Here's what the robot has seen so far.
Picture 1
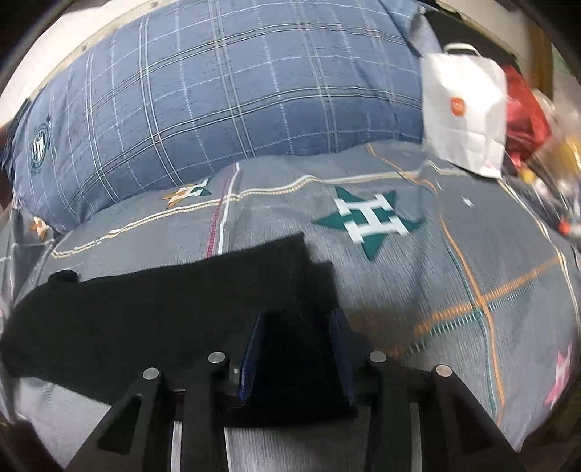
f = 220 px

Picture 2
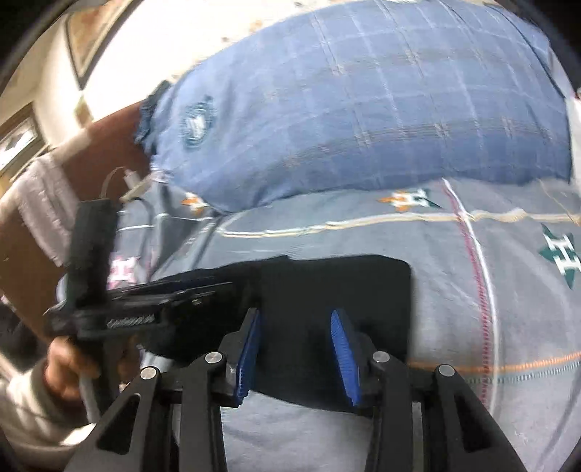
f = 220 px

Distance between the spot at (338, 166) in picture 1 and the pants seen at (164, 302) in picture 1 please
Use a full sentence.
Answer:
The actual distance between the spot at (338, 166) in picture 1 and the pants seen at (164, 302) in picture 1 is close to 0.262 m.
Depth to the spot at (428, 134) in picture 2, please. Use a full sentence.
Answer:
From the look of it, the spot at (428, 134) in picture 2 is 0.306 m from the camera.
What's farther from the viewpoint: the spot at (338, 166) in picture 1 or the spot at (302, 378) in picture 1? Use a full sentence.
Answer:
Of the spot at (338, 166) in picture 1 and the spot at (302, 378) in picture 1, the more remote from the camera is the spot at (338, 166) in picture 1.
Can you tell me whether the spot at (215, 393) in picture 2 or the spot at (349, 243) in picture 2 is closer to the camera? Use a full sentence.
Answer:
Measured from the camera, the closer of the spot at (215, 393) in picture 2 and the spot at (349, 243) in picture 2 is the spot at (215, 393) in picture 2.
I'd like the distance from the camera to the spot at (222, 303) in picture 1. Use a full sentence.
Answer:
The spot at (222, 303) in picture 1 has a depth from the camera of 0.147 m.
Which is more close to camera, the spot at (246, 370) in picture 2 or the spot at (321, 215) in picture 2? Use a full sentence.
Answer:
Measured from the camera, the closer of the spot at (246, 370) in picture 2 and the spot at (321, 215) in picture 2 is the spot at (246, 370) in picture 2.
